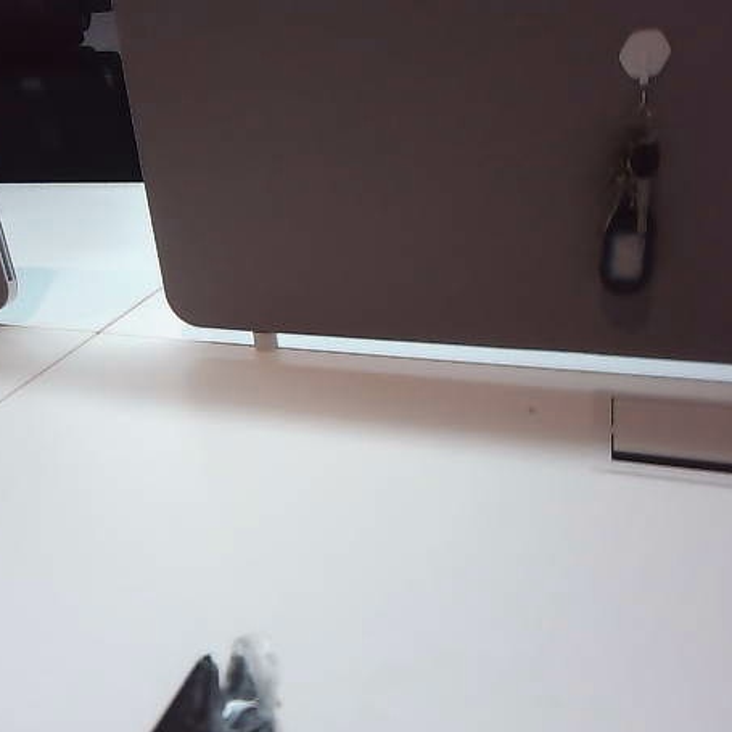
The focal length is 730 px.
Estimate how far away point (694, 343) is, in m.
0.571
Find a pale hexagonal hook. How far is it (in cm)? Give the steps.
Pixel: (642, 53)
Endpoints: (628, 37), (661, 70)
Apparent size = √((661 − 628)² + (70 − 37)²) = 47 px
Physical size ≈ 3.2 cm
Distance from the camera = focal length × physical size ÷ apparent size = 730 × 3.2 ÷ 47 = 49.7 cm
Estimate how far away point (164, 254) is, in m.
0.700
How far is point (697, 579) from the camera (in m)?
0.405
